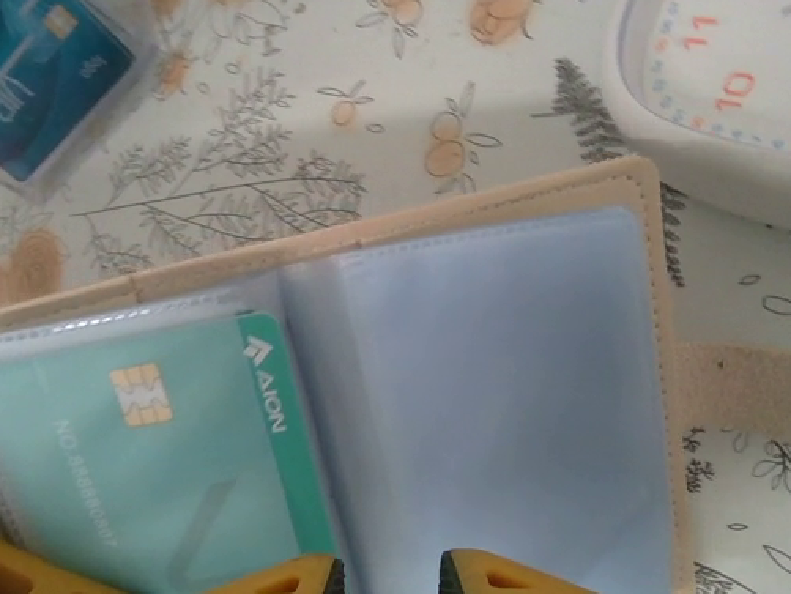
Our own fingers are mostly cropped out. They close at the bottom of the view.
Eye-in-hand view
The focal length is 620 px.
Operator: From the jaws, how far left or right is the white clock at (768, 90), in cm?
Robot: Right 7.3 cm.
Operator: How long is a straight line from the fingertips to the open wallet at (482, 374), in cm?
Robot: Around 3.6 cm.
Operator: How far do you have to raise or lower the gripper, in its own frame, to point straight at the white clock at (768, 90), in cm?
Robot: Up 6.5 cm.
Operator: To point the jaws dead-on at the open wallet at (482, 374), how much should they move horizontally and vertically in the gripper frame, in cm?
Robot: Right 1.5 cm, up 2.3 cm.
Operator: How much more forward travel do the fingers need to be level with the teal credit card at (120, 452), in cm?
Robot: Around 2.1 cm.
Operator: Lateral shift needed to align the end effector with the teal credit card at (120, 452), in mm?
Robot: Left 48 mm.
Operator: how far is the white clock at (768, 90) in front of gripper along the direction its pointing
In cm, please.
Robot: Around 6.2 cm.
